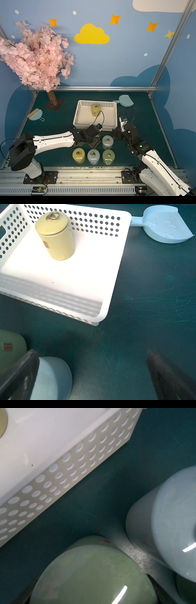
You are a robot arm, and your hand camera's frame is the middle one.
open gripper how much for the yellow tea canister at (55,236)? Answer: 0.072m.
